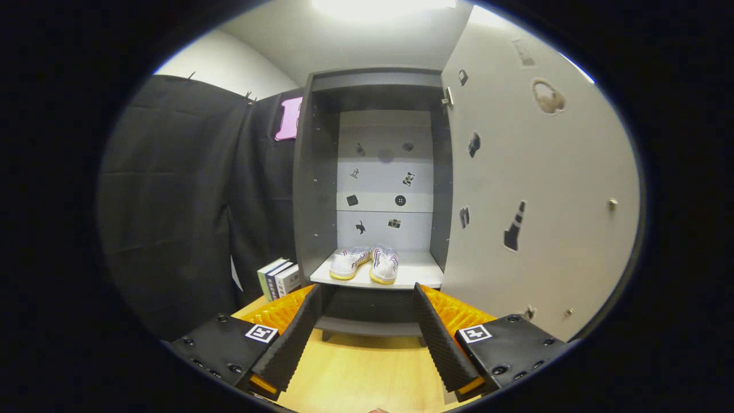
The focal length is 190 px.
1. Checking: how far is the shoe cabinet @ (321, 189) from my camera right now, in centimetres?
51.6 centimetres.
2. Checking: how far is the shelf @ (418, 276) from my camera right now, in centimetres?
45.3 centimetres.
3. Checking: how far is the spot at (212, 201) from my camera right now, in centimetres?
70.8 centimetres.
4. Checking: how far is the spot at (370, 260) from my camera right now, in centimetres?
54.4 centimetres.
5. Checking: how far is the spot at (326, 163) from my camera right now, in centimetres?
54.5 centimetres.
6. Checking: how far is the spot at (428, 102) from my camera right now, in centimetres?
48.7 centimetres.
